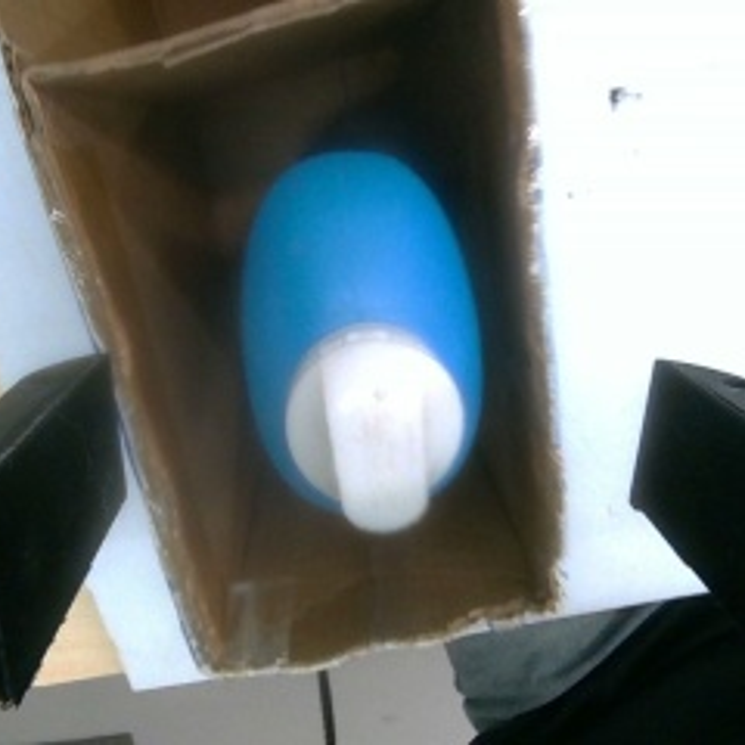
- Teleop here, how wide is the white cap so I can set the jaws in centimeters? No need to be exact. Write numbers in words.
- three centimetres
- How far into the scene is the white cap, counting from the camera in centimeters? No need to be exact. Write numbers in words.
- twelve centimetres
